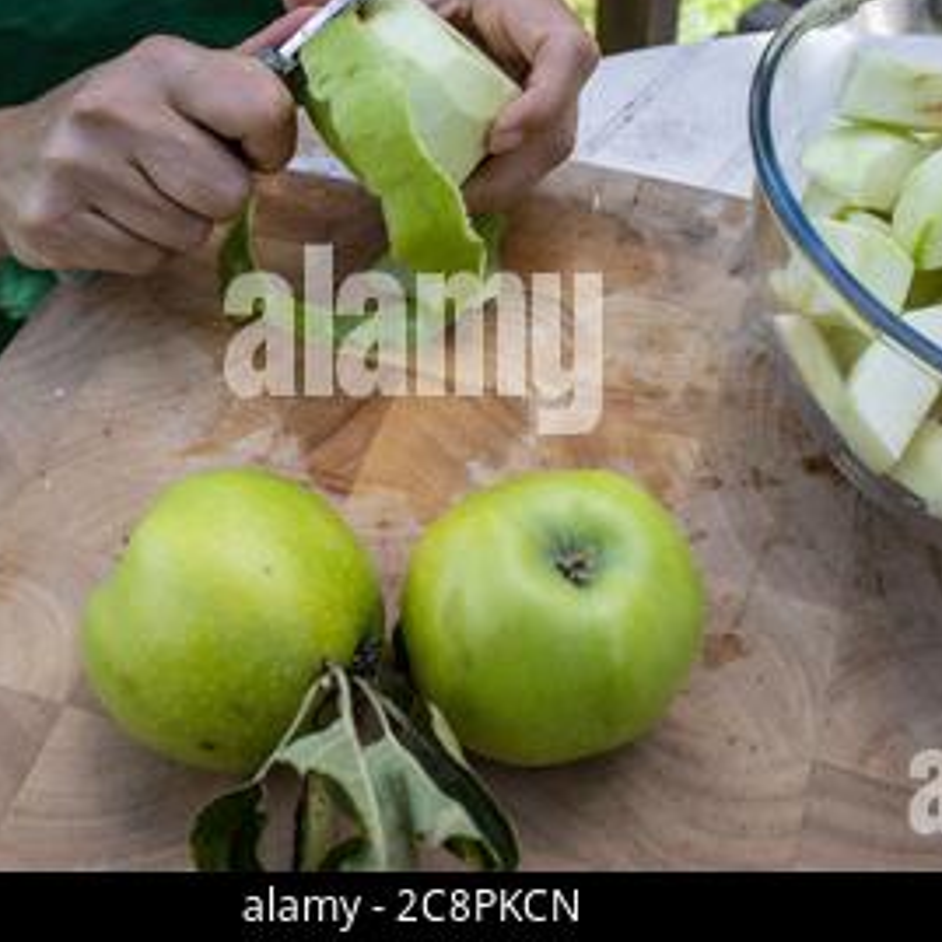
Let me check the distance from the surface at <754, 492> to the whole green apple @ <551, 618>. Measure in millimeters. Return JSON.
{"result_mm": 139}
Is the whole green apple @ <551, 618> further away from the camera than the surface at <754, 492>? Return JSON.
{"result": false}
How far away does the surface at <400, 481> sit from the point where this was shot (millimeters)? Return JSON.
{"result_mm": 695}
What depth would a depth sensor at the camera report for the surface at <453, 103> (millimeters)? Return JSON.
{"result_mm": 702}
